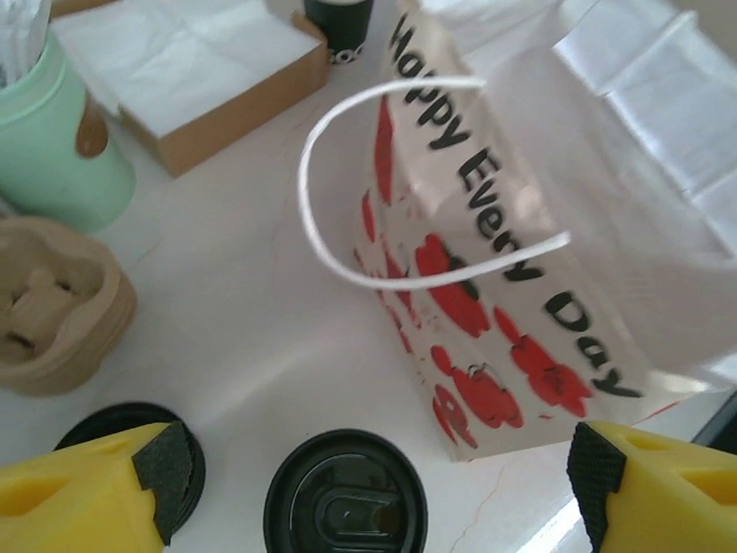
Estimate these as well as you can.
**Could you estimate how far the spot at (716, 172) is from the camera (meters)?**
about 0.21 m

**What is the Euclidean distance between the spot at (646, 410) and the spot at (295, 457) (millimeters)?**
about 174 mm

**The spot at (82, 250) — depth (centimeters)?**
about 31 cm

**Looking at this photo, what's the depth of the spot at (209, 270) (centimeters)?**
about 41 cm

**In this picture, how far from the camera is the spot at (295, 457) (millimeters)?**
about 248 mm

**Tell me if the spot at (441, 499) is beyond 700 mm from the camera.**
no

